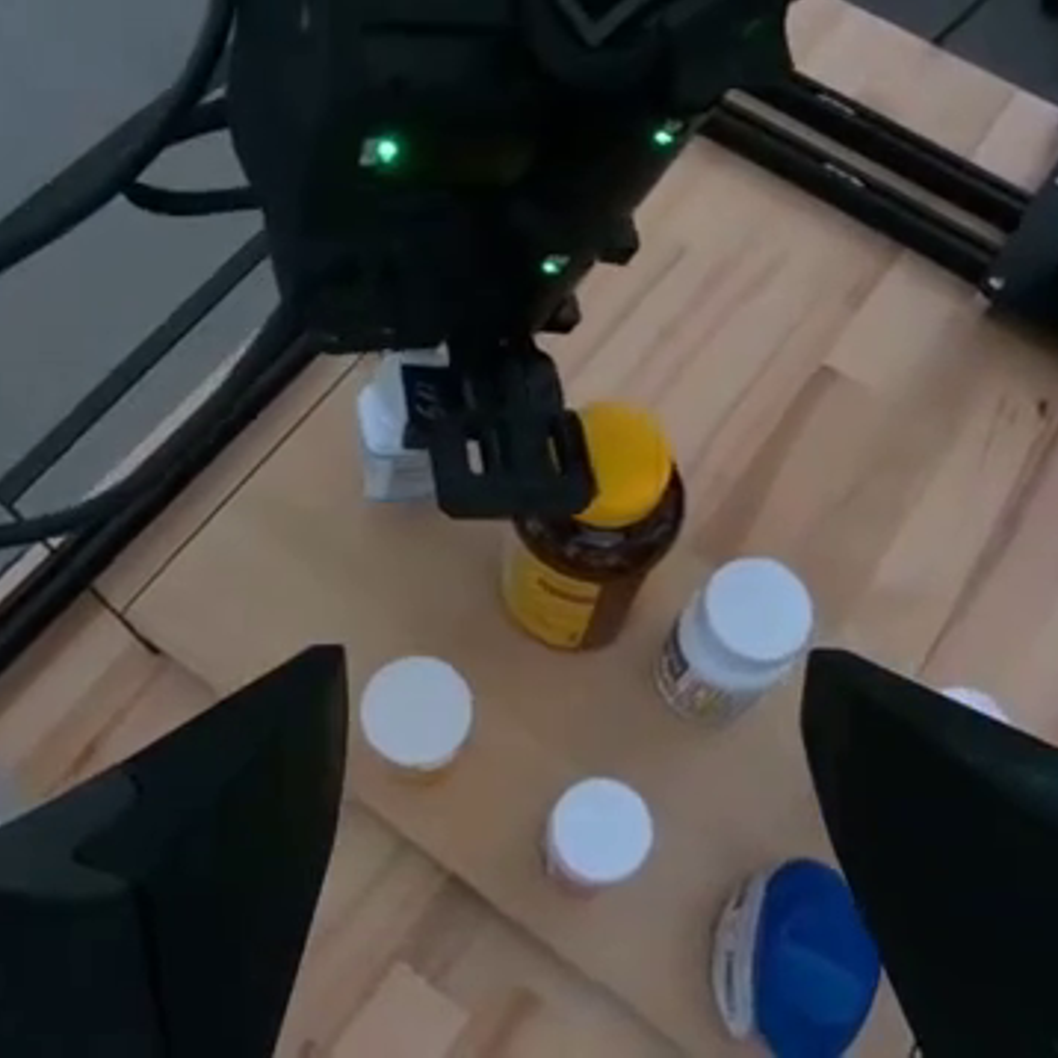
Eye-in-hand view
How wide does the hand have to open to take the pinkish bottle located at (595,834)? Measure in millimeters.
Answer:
The pinkish bottle located at (595,834): about 41 millimeters.
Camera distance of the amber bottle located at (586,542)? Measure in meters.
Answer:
Roughly 0.356 meters.
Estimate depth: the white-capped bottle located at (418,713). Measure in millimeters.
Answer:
It's about 384 millimeters away.
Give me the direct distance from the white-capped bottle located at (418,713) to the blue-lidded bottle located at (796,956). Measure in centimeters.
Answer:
Around 16.4 centimeters, point to point.
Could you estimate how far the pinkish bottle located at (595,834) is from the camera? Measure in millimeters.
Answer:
356 millimeters or so.
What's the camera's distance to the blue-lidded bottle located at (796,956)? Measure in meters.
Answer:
It's 0.331 meters away.
